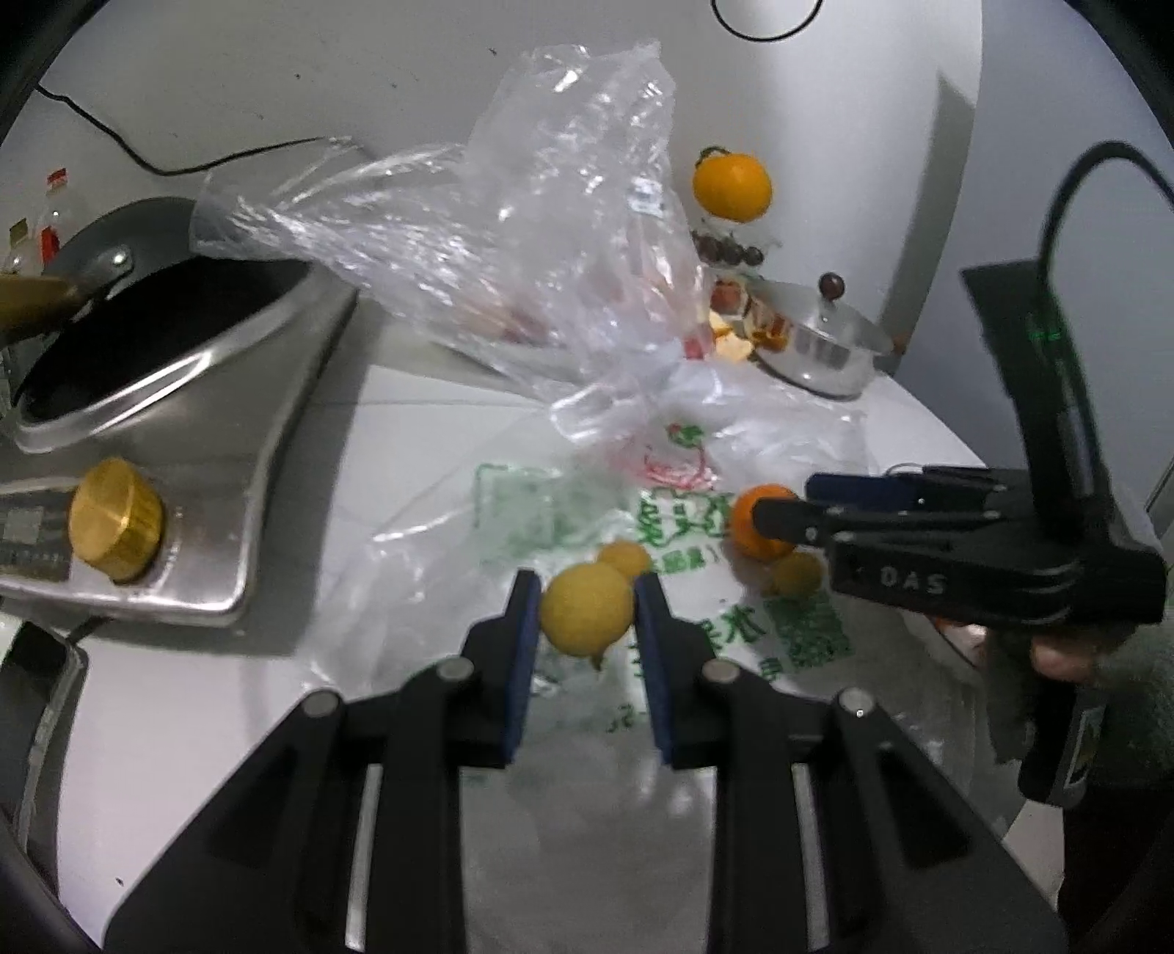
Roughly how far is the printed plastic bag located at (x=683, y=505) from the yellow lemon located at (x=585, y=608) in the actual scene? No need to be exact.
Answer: 16 centimetres.
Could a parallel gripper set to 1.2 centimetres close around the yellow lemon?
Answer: No.
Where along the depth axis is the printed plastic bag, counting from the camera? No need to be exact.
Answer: 25 centimetres.
